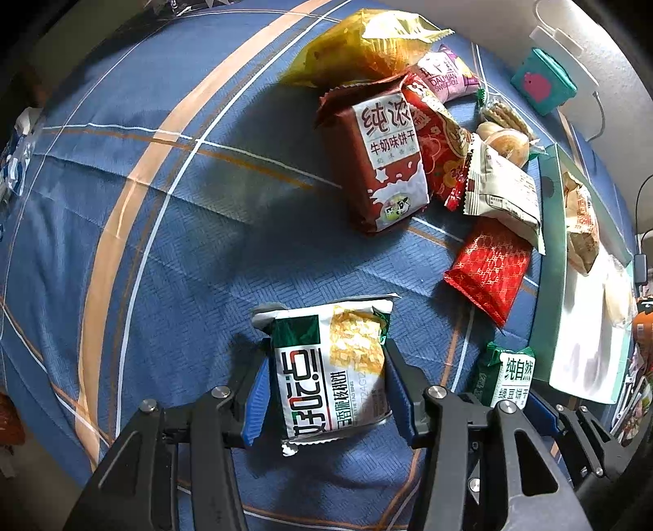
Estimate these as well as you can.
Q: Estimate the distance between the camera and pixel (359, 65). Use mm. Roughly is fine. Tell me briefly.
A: The camera is separated from pixel (359, 65) by 100mm.
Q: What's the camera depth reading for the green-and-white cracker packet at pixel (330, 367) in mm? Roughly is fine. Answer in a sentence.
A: The depth of the green-and-white cracker packet at pixel (330, 367) is 99mm.
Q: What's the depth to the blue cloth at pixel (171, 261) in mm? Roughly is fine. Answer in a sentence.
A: The blue cloth at pixel (171, 261) appears at a camera distance of 120mm.
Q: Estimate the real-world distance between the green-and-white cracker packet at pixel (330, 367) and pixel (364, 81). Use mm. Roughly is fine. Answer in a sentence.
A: A string stretched from the green-and-white cracker packet at pixel (330, 367) to pixel (364, 81) would measure 155mm.
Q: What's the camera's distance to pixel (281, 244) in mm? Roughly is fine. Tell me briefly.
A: The camera is separated from pixel (281, 244) by 129mm.
